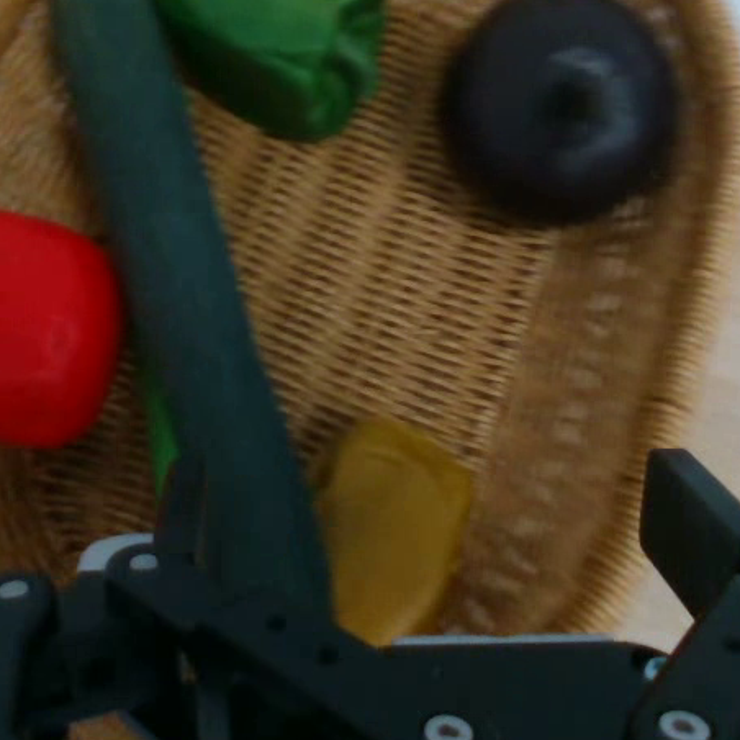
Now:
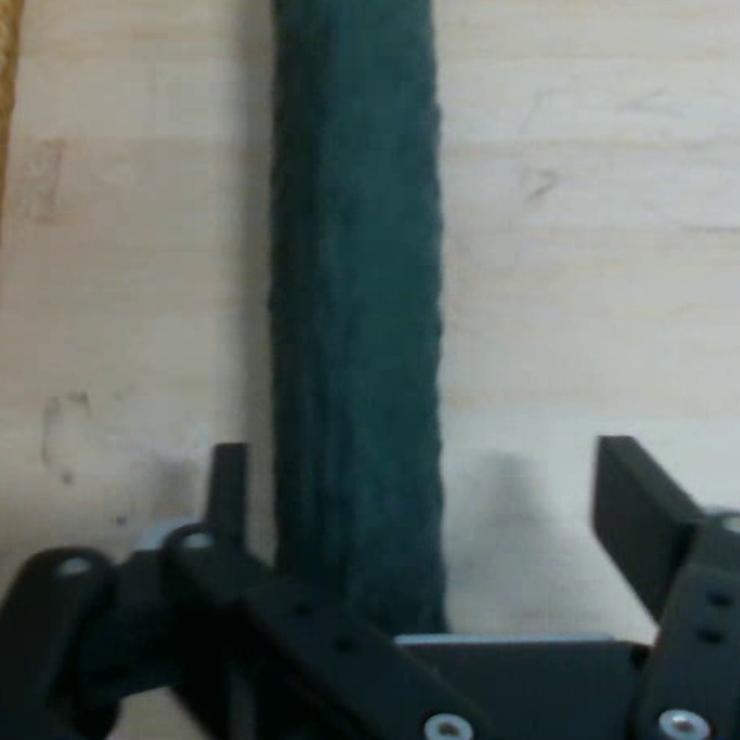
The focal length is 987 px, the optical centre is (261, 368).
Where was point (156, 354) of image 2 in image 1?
hidden
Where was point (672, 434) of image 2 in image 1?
out of view
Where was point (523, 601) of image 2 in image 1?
out of view
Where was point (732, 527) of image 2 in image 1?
out of view
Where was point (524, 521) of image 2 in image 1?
out of view
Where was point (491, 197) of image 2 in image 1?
out of view
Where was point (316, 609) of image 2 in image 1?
on the gripper
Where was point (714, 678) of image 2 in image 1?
on the gripper
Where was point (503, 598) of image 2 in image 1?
out of view
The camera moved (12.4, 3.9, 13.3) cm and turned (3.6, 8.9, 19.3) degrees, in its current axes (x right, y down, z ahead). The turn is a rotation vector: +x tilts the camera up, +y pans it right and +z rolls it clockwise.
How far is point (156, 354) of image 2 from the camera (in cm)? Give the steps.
Same point in image 1: hidden, so can't triangulate
Depth by eye ≈ 23.4 cm
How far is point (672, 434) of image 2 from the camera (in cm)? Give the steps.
Same point in image 1: out of view, so can't triangulate
Depth by eye ≈ 22.5 cm
